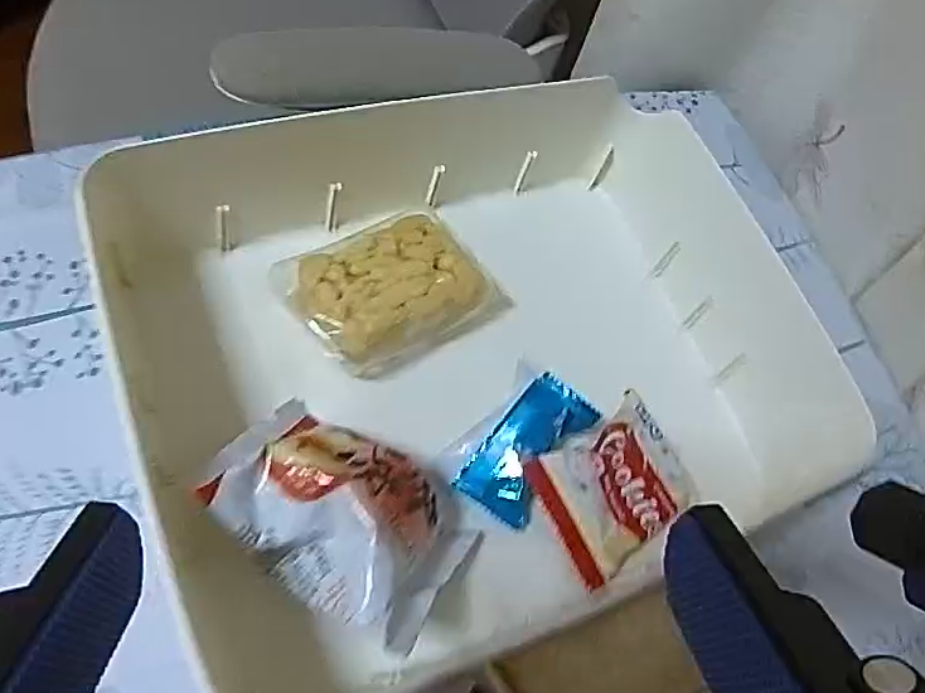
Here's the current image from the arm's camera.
Input: From the middle of the image, which direction, right or left, should a sideways sweep go so that it meets the red-and-white cookie pack on its way to the border? Return JSON.
Output: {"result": "right"}
Input: One statement says the red-and-white cookie pack is right of the image centre; another says it is left. Which should be accepted, the first or the second? Return JSON.
Output: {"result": "the first"}
Input: Which of the red-and-white bun packet at (332, 509) or the blue candy wrapper does not have the other one to its right, from the camera's view? Return JSON.
Output: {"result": "the blue candy wrapper"}
Input: Which piece, right or left, would the red-and-white bun packet at (332, 509) land in if the picture were sliced top to bottom at a point between the red-and-white bun packet at (332, 509) and the blue candy wrapper? Return JSON.
Output: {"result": "left"}
